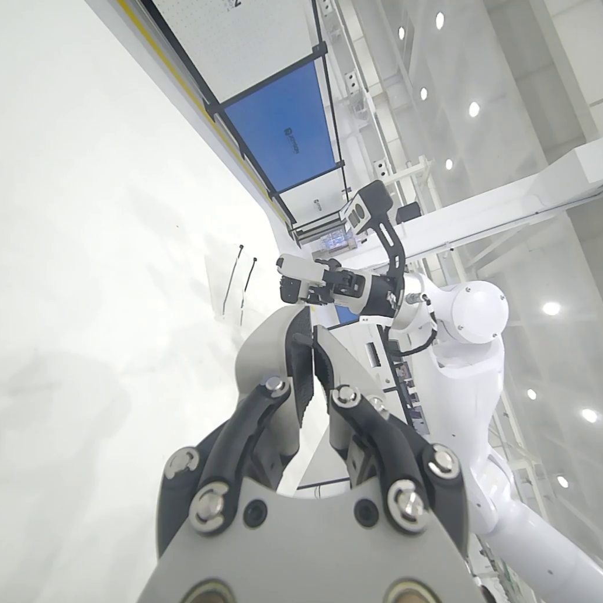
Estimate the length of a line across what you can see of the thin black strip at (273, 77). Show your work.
True span ~ 84.3 cm
Edge pixels: (224, 108), (326, 45)
Span in the image = sqrt((326 - 224)**2 + (108 - 45)**2) = 120 px
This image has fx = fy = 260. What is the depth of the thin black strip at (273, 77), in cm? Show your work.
Distance = focal length * true span / span in the image = 260 * 84.3 / 120 = 182.7 cm
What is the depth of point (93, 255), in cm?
18.7
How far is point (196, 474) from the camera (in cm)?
7.1
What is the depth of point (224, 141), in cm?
216.2
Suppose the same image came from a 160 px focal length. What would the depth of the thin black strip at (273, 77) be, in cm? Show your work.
Distance = focal length * true span / span in the image = 160 * 84.3 / 120 = 112.4 cm
